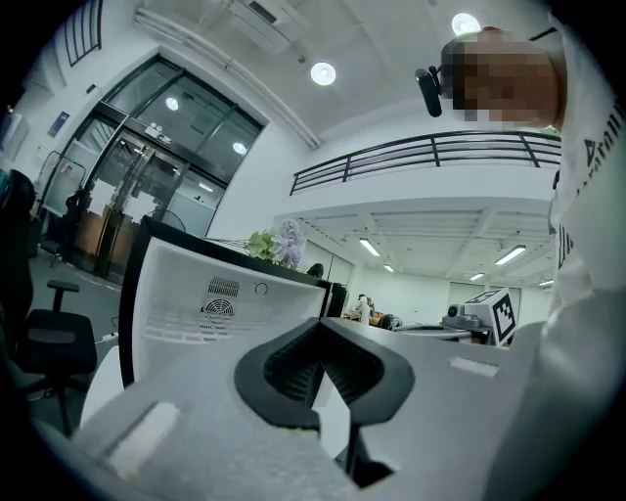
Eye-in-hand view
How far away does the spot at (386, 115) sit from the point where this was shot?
I'd estimate 228.0 centimetres.
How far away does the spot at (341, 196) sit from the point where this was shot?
I'd estimate 211.4 centimetres.
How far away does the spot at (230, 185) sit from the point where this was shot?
I'd estimate 237.3 centimetres.
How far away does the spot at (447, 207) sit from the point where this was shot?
I'd estimate 134.1 centimetres.
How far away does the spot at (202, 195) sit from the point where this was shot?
I'd estimate 218.5 centimetres.
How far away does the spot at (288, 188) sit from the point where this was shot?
I'd estimate 325.5 centimetres.
